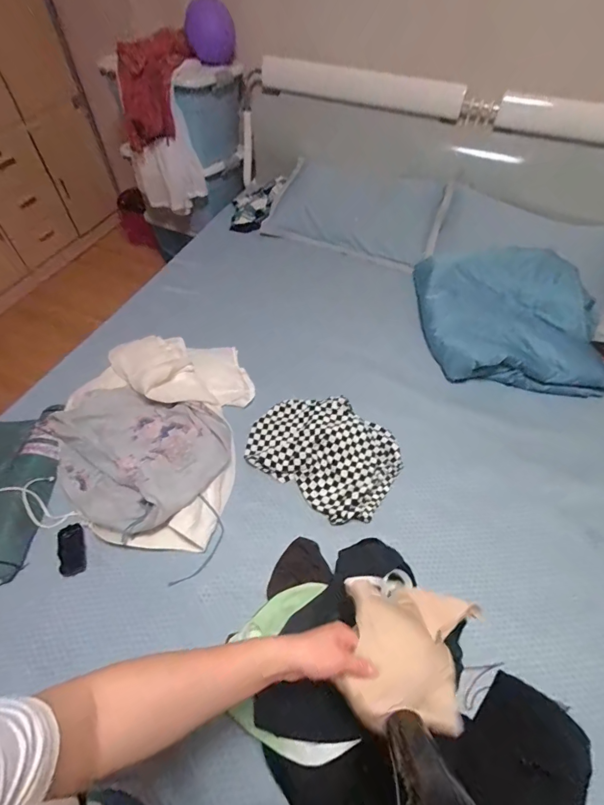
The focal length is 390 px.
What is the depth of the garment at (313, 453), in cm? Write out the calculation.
Endpoints: (260, 416), (380, 504)
True size ≈ 39.0 cm
Size in the image = √((380 - 260)² + (504 - 416)²) = 149 px
Distance = focal length × true size / size in the image = 390 × 39.0 / 149 = 102.1 cm
